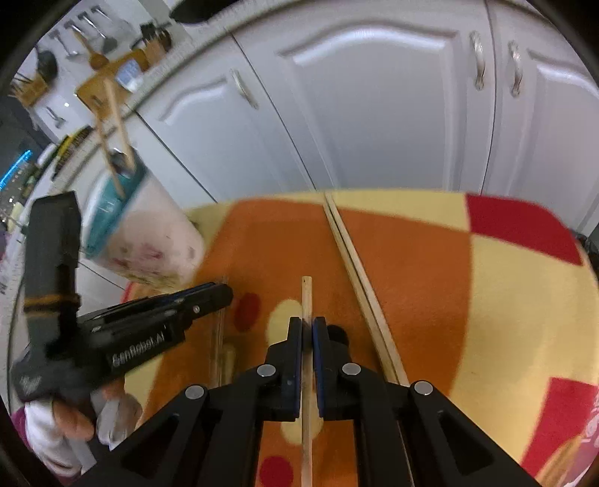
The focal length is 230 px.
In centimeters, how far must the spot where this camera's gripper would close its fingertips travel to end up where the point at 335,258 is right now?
7.5

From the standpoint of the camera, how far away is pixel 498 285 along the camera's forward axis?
0.120 meters

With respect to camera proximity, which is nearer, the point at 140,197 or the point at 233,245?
the point at 140,197

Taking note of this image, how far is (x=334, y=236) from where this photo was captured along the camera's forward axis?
0.632 feet

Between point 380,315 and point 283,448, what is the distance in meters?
0.118

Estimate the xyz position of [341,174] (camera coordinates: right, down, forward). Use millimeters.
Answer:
(100, -230, 541)

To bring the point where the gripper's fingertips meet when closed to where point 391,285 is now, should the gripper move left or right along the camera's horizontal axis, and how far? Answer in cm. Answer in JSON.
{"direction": "right", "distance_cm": 6.3}

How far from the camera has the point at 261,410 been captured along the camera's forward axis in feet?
0.216

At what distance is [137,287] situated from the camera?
0.952 feet

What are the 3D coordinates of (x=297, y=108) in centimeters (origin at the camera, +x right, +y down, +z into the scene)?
(-0.9, -32.7, 39.7)

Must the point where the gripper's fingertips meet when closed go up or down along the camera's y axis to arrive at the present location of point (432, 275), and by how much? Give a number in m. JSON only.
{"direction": "up", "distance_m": 0.030}

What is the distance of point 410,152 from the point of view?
40.3cm

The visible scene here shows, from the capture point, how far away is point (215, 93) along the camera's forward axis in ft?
1.293

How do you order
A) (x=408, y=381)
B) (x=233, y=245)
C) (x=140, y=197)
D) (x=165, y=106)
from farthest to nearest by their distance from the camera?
1. (x=165, y=106)
2. (x=233, y=245)
3. (x=140, y=197)
4. (x=408, y=381)

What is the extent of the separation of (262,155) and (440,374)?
60.7 centimetres

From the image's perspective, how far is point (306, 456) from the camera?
0.313 feet

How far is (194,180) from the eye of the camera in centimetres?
75.5

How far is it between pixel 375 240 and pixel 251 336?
12.7 cm

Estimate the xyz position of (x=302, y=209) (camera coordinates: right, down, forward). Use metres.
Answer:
(0.000, -0.056, 0.225)

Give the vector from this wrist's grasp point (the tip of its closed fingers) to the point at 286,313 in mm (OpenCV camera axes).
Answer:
(-13, 1, 49)

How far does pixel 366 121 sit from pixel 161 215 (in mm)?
401

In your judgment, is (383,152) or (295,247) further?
(383,152)

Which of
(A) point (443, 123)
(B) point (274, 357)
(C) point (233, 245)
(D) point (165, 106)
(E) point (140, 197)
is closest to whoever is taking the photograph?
(B) point (274, 357)

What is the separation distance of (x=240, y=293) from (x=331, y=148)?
418 millimetres

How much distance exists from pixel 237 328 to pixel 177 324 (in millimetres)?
87

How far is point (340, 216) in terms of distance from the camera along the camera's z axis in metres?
0.202

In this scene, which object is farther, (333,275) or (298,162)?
(298,162)
